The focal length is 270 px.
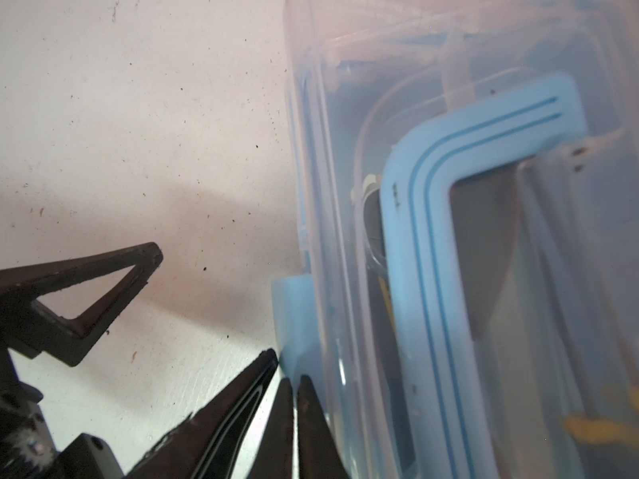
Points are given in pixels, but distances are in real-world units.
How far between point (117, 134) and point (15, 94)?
144 millimetres

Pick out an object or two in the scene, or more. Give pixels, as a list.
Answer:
- blue latch (292, 315)

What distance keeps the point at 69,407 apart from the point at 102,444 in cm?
14.7

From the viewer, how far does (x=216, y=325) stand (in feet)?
0.66

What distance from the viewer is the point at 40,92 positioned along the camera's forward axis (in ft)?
0.81

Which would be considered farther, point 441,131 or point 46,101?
point 46,101

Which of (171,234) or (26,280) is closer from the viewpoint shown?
(26,280)

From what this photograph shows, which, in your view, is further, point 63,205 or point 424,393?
point 63,205

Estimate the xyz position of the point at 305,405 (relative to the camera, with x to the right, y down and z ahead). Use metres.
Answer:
(-0.004, 0.045, 0.077)

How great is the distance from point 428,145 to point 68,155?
31.8 cm

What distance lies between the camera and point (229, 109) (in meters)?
0.22

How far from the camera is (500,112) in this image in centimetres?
8.0

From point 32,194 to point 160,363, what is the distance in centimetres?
20.5

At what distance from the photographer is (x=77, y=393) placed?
20.6cm

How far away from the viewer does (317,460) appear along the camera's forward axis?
60 mm

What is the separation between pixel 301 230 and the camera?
8.09 inches

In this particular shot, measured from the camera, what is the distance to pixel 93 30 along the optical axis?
0.816ft

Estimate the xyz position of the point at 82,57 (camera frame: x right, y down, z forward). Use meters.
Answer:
(-0.240, -0.173, 0.246)
